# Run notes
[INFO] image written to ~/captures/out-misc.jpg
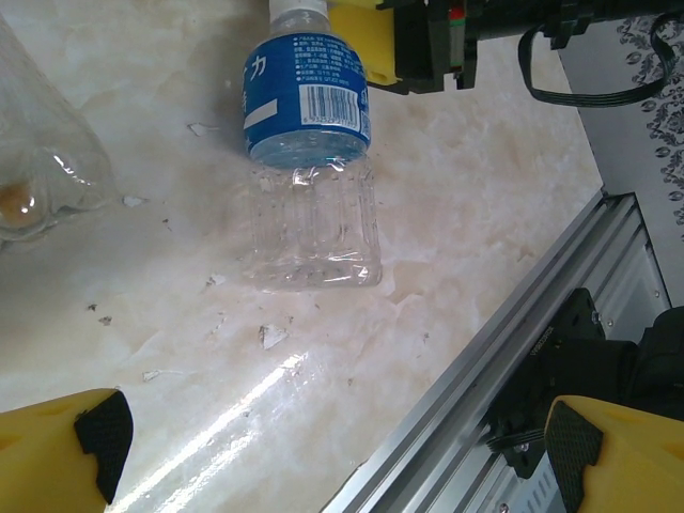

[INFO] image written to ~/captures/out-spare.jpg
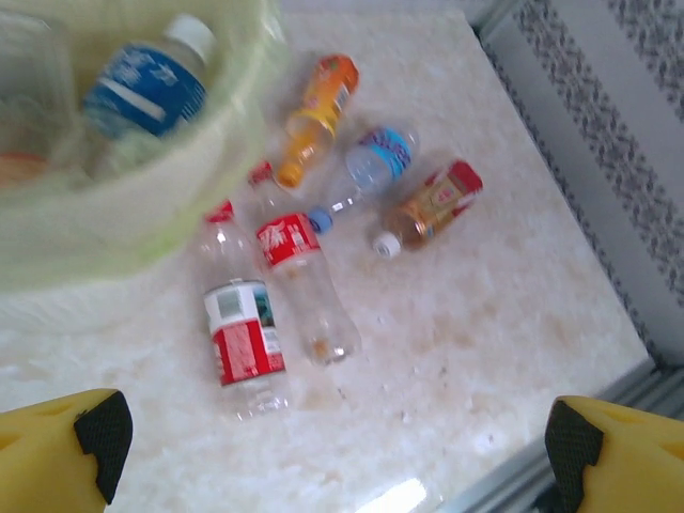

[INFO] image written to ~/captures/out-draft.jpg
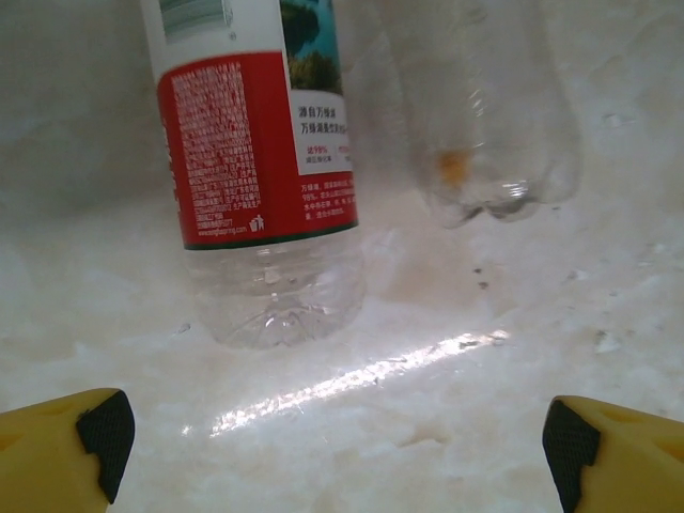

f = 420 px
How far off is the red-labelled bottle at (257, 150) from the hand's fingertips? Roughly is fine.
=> 7 cm
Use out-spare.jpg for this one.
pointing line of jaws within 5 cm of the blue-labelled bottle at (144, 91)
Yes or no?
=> No
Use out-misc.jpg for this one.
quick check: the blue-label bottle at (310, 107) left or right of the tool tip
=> Left
